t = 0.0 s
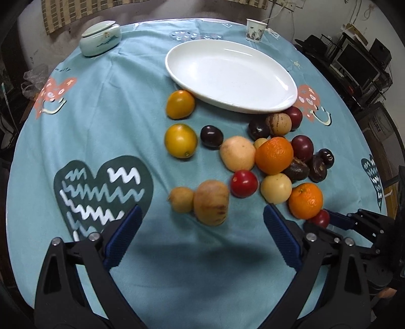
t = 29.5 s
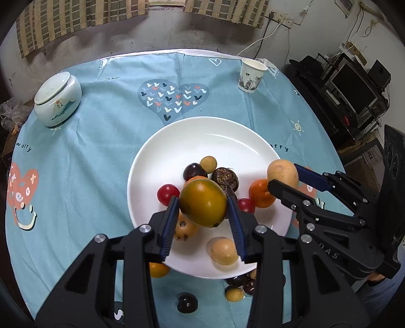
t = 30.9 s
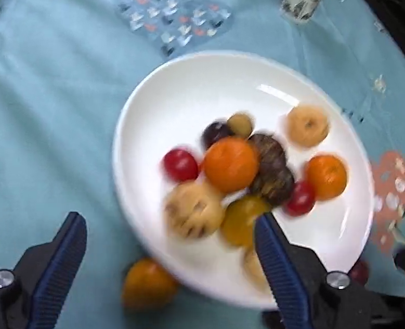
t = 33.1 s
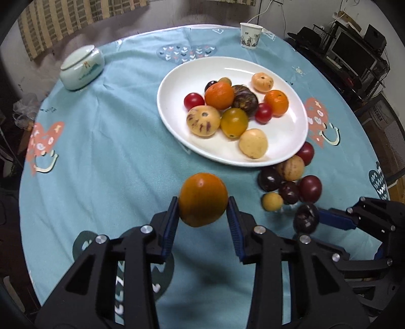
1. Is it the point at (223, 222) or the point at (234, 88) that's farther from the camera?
The point at (234, 88)
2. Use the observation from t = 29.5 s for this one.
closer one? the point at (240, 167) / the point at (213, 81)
The point at (240, 167)
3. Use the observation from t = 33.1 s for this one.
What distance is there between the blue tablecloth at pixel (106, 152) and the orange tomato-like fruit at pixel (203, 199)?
7.2 inches
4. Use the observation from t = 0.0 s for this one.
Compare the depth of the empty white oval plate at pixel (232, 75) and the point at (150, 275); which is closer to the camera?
The point at (150, 275)
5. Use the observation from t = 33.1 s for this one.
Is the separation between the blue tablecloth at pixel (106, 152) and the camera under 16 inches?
Yes
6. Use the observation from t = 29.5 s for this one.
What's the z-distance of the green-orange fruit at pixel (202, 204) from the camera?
4.2 inches
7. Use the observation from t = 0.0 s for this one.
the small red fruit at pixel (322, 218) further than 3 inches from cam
Yes
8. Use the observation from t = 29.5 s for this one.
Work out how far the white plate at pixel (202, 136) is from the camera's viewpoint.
10.6 inches
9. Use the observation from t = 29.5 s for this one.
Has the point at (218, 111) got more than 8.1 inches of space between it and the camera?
Yes
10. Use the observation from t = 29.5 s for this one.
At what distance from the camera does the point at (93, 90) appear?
11.5 inches
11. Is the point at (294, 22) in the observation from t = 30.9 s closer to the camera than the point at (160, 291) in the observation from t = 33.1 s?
No
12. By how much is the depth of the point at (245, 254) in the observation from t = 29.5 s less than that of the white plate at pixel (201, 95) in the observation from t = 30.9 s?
10.0 inches
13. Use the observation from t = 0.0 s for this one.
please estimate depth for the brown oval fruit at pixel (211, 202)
5.0 inches
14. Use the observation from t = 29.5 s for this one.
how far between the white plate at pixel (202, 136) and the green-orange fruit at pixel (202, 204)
7.0 inches
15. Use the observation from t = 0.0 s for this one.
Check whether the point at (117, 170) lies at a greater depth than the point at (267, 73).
No
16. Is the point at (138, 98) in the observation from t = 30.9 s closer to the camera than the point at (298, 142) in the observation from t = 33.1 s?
No
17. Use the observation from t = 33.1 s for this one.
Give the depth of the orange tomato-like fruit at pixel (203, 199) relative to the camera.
4.0 inches
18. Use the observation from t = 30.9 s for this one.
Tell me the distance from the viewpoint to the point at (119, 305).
8.6 inches
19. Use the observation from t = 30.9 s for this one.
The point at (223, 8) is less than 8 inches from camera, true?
No
